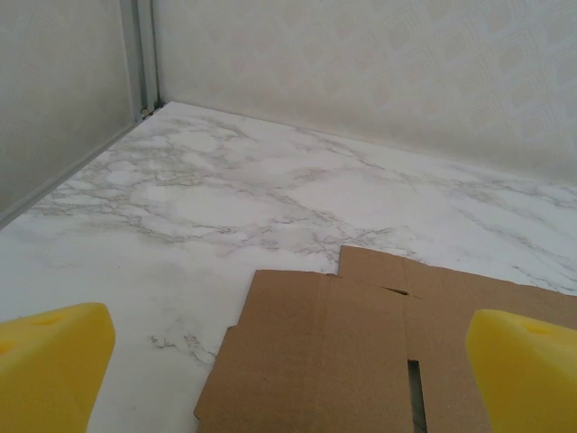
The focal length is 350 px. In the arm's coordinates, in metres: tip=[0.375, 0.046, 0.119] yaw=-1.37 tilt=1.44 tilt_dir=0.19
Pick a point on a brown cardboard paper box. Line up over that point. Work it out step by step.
Brown cardboard paper box: pixel (315, 355)
Spot straight below the gripper: below the image
Offset right in the image ≈ 0.029 m
Offset up in the image ≈ 0.058 m
Image right, in the arm's axes = (cos(yaw), sin(yaw)) = (cos(-1.37), sin(-1.37)) = (0.199, -0.980)
Image up, in the arm's axes = (-sin(yaw), cos(yaw)) = (0.980, 0.199)
Move = offset right × image right + offset up × image up = 0.029 × (0.199, -0.980) + 0.058 × (0.980, 0.199) = (0.063, -0.017) m
Goal = tip + move = (0.375, 0.046) + (0.063, -0.017) = (0.438, 0.029) m
Distance to move = √(0.063² + (-0.017)²) = 0.065 m
Lined up before moving (within 0.02 m)? 0.065 ≥ 0.02, so no
